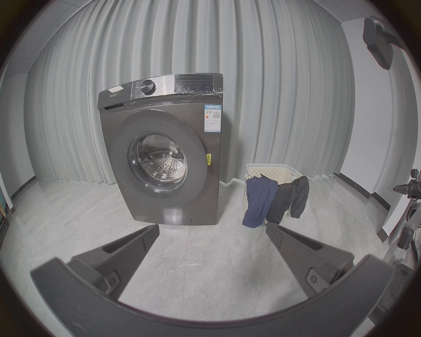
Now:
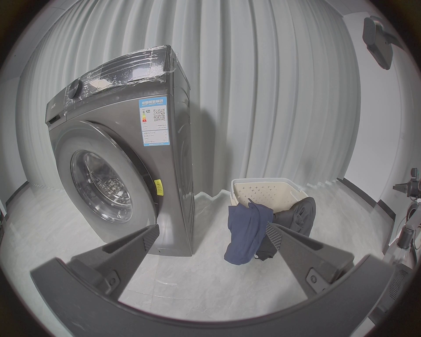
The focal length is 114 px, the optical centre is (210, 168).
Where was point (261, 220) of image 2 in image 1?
[270, 186]
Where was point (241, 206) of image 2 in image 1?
[255, 177]
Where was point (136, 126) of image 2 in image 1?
[200, 119]
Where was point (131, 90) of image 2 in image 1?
[199, 97]
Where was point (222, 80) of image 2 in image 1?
[237, 89]
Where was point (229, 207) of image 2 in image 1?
[247, 180]
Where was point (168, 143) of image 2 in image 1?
[219, 131]
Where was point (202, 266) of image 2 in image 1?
[225, 232]
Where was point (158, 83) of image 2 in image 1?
[217, 97]
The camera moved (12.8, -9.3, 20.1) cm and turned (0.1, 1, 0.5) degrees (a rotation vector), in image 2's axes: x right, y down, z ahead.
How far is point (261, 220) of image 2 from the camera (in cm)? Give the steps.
Same point in image 1: (270, 186)
Lens distortion: too large to triangulate
Depth ≈ 36.1 cm
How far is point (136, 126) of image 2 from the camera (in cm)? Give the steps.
Same point in image 1: (200, 119)
Lens distortion: too large to triangulate
Depth ≈ 23.0 cm
